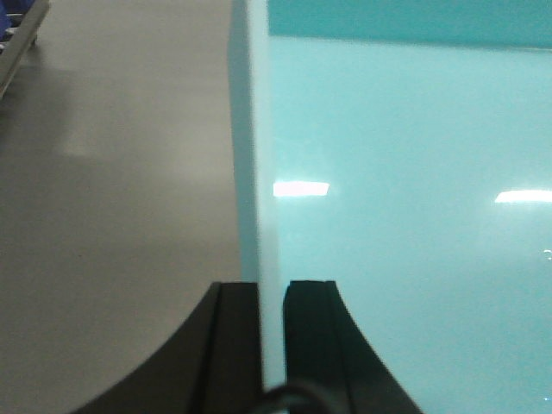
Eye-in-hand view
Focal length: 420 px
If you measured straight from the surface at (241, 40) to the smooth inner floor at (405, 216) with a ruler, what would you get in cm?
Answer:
11.8cm
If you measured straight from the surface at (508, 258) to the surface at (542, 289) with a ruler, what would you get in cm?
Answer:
2.3cm
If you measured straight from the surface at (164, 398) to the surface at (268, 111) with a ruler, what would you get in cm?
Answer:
6.5cm
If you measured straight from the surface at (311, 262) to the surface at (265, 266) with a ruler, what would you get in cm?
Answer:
9.3cm
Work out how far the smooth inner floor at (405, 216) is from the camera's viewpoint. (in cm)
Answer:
19.8cm
